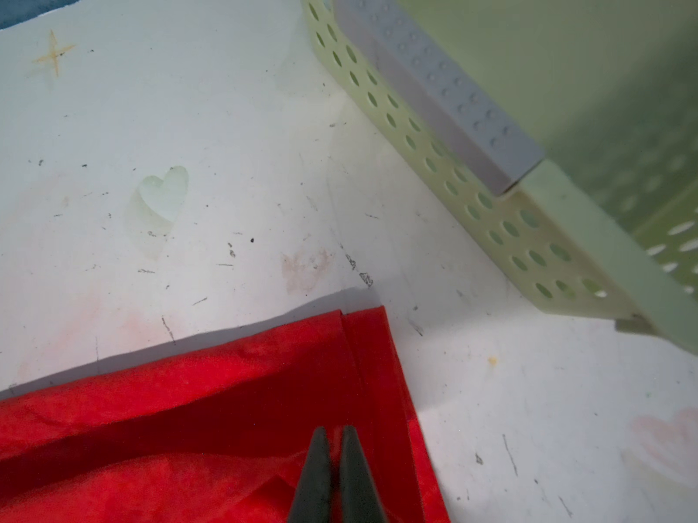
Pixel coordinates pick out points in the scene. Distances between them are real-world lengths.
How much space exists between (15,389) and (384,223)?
24.7 centimetres

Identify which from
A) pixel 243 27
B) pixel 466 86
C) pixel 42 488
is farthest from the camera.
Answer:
pixel 243 27

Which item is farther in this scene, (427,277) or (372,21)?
(427,277)

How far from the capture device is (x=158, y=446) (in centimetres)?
14.9

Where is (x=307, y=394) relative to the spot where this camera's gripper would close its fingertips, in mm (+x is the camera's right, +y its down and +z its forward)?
(-15, 12, 57)

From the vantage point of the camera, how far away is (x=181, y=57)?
193 millimetres

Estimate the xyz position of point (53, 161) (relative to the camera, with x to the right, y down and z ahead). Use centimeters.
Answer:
(-20.3, -6.4, 18.7)

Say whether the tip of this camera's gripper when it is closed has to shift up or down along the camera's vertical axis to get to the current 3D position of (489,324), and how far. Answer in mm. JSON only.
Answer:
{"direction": "up", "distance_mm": 22}

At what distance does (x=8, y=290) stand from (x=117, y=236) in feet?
0.27

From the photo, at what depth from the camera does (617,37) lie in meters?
0.18

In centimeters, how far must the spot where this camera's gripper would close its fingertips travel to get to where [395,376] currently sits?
6.3

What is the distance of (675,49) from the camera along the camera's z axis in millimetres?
173

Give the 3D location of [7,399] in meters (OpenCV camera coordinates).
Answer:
(-0.198, 0.074, 0.152)

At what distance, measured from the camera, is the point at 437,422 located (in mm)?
153

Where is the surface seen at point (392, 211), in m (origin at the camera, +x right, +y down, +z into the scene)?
(0.024, -0.026, 0.170)

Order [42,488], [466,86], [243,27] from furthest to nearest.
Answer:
[243,27], [42,488], [466,86]

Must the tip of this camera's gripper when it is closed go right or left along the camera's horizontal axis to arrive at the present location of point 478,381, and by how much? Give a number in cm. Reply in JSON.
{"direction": "right", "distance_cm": 7.3}

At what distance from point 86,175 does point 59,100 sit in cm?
6.0

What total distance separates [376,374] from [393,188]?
0.10m

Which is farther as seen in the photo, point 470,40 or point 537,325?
point 470,40

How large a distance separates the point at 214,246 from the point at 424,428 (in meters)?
0.15

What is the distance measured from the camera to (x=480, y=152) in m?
0.09

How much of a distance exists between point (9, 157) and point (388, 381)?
0.951 feet

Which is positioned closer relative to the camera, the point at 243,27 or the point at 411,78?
the point at 411,78

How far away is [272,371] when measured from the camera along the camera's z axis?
0.503ft

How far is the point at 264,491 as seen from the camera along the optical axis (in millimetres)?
143

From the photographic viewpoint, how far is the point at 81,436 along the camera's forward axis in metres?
0.15
